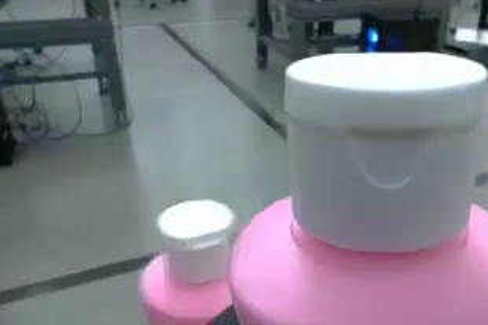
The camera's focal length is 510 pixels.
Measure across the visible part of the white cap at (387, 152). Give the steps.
Physical size ≈ 2.4 cm
Endpoints: (289, 152), (472, 152)
Size in the image = 472 - 289 = 183 px
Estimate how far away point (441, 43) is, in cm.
342.9
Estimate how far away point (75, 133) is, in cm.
264.3
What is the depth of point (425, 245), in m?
0.068
